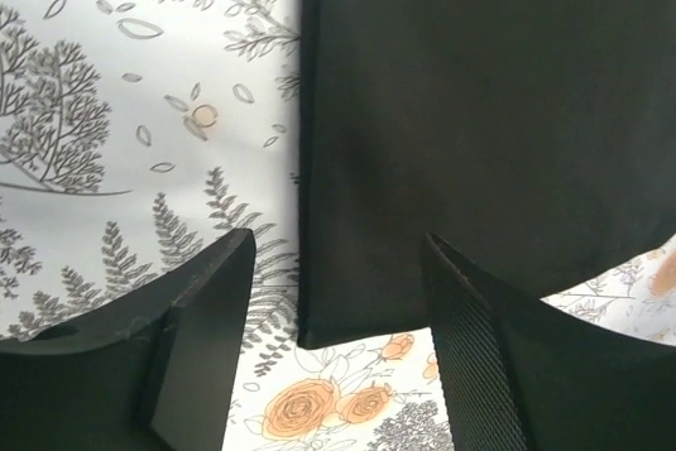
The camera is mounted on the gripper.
gap between jaw tips and the black cloth located at (528, 80) in mm?

118 mm.

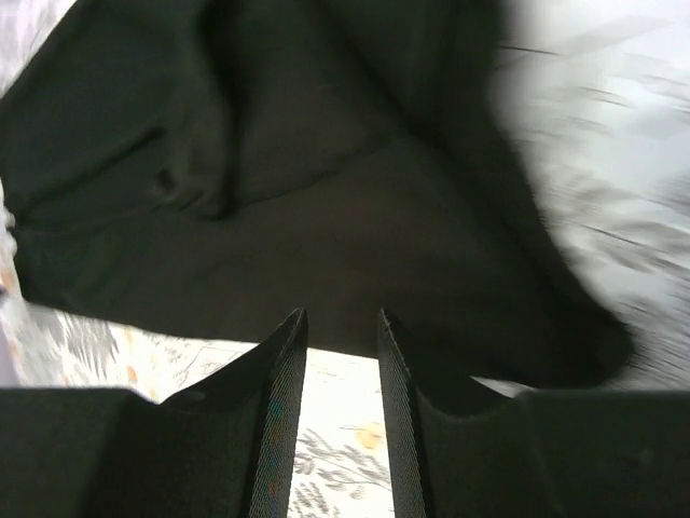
gap between jaw tips and the black cloth located at (223, 166) in mm?

110 mm.

